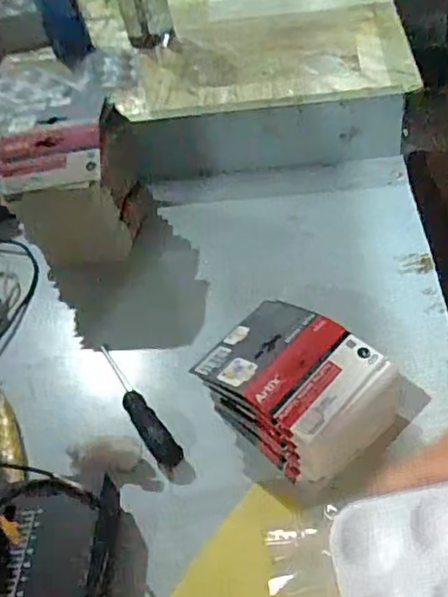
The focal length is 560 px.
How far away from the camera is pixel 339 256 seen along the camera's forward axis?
0.641m

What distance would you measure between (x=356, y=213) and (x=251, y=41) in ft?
1.198

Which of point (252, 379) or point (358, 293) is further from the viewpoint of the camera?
point (358, 293)

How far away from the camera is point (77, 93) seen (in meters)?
0.849

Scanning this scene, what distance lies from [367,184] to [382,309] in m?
0.228

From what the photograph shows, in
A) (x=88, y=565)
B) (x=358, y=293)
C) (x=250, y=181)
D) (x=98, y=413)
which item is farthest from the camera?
(x=250, y=181)

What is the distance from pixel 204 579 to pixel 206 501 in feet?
0.206

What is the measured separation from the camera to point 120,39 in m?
1.007

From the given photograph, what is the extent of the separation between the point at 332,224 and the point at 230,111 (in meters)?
0.195

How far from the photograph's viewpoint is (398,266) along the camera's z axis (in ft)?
1.995

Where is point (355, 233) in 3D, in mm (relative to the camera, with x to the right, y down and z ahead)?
(158, -73, 662)

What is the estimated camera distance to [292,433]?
15.59 inches

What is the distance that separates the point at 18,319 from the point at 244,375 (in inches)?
12.63

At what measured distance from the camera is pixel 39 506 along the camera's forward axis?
41.5 cm

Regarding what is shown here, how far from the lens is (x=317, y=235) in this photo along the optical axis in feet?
2.223

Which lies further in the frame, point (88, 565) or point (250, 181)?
point (250, 181)

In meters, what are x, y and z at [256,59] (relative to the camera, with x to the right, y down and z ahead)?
(0.054, -0.334, 0.870)

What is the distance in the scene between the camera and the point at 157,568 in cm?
40.6

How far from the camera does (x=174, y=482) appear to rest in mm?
459

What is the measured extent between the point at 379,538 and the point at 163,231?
51.7cm

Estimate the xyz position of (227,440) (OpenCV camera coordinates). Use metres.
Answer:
(0.004, 0.126, 0.478)

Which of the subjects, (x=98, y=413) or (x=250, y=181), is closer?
(x=98, y=413)

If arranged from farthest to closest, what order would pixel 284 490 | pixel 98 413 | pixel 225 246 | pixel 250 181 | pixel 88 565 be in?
pixel 250 181, pixel 225 246, pixel 98 413, pixel 284 490, pixel 88 565
